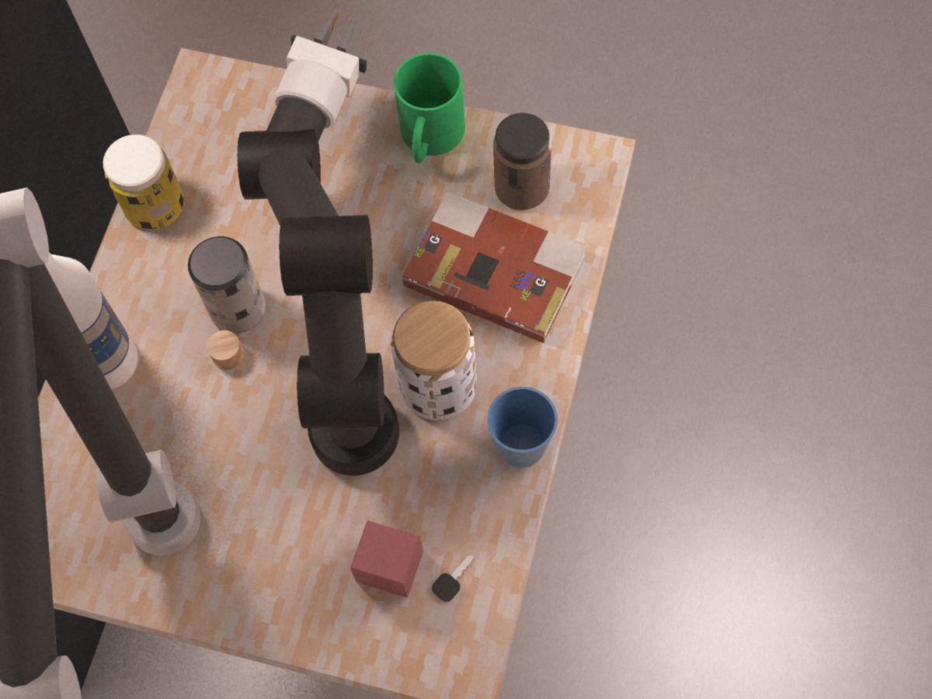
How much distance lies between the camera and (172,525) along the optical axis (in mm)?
1483

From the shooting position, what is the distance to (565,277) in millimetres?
1595

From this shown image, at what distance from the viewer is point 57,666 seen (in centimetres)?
108.3

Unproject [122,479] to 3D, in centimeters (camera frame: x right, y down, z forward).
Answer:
(-33.4, 12.6, 134.9)

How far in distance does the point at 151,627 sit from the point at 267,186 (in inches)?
19.05

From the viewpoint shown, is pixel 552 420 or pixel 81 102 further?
pixel 81 102

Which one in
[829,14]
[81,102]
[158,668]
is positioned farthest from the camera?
[829,14]

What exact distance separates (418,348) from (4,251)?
1.620ft

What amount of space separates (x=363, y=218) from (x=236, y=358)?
1.068 ft

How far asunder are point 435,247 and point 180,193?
31.4cm

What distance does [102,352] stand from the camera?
1.506 meters

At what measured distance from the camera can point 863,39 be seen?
2.838 m

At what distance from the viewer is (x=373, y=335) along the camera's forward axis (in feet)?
5.254

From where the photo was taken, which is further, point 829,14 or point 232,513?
point 829,14

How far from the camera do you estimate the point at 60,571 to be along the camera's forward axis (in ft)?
4.931

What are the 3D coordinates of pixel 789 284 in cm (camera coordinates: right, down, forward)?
(61.1, -12.2, 262.3)

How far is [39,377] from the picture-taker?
193.1 cm
